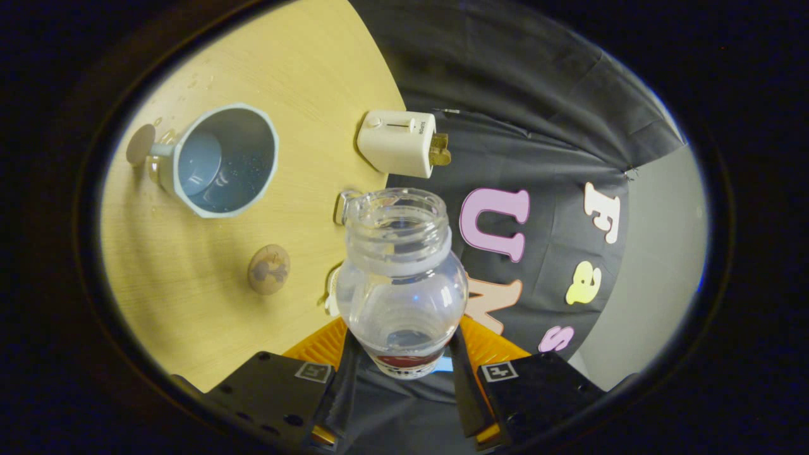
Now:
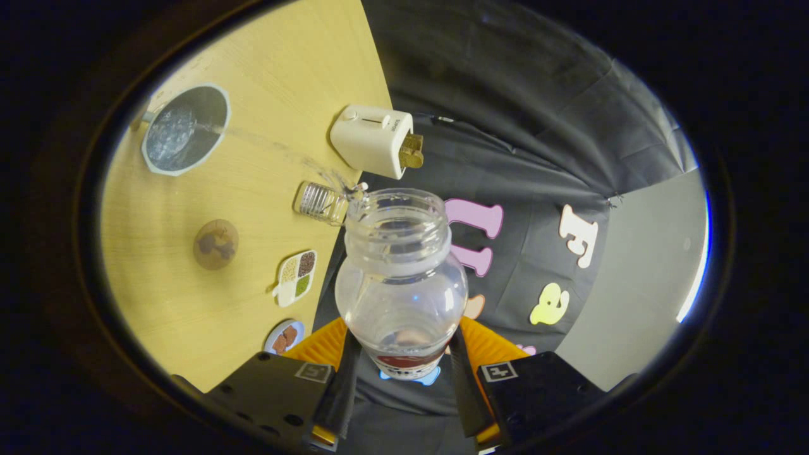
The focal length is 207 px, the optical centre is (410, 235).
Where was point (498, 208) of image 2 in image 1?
[524, 193]
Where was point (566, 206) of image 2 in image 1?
[587, 183]
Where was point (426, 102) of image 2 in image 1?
[437, 97]
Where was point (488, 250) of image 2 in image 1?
[519, 235]
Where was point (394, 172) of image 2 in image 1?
[425, 172]
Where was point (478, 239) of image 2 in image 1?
[509, 225]
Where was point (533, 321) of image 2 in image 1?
[569, 301]
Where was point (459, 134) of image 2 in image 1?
[474, 125]
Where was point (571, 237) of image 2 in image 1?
[596, 214]
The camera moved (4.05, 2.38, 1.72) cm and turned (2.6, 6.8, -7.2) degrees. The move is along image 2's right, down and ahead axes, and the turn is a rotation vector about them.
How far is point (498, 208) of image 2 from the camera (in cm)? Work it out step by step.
In image 1: (524, 193)
Lens distortion: too large to triangulate
Depth by eye: about 87.7 cm
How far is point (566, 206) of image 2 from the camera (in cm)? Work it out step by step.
In image 1: (587, 183)
Lens distortion: too large to triangulate
Depth by eye: about 89.1 cm
